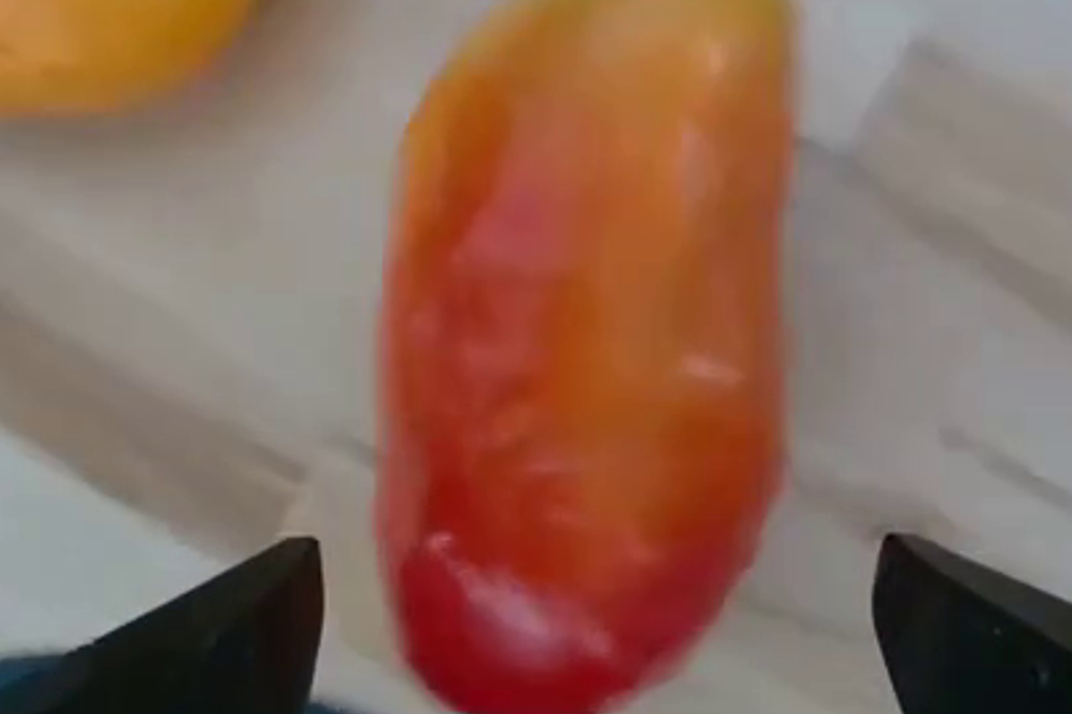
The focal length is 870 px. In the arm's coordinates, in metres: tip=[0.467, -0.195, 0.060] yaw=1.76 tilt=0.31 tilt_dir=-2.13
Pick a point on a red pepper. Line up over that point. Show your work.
Red pepper: pixel (589, 343)
Where the gripper would land: (652, 477)
Gap right in the image ~ -0.004 m
Gap up in the image ~ 0.029 m
Image right, in the arm's axes = (cos(yaw), sin(yaw)) = (cos(1.76), sin(1.76)) = (-0.188, 0.982)
Image up, in the arm's axes = (-sin(yaw), cos(yaw)) = (-0.982, -0.188)
Move = gap right * image right + gap up * image up = -0.004 * (-0.188, 0.982) + 0.029 * (-0.982, -0.188) = (-0.028, -0.009) m
Goal = tip + move = (0.467, -0.195) + (-0.028, -0.009) = (0.439, -0.204) m
Distance to move = sqrt((-0.028)**2 + (-0.009)**2) = 0.029 m
Lined up before moving (within 0.02 m)? 0.029 >= 0.02, so no
